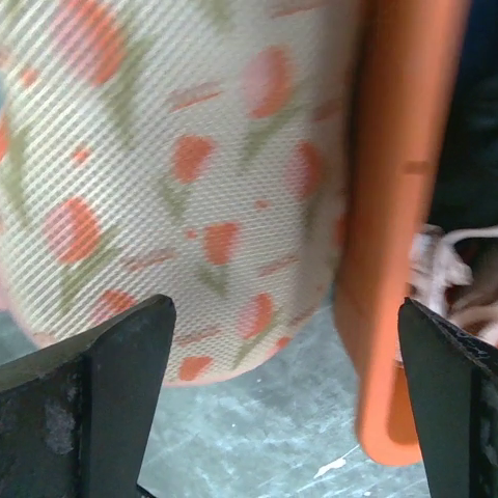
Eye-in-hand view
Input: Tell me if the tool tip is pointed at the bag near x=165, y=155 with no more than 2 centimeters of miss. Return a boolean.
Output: false
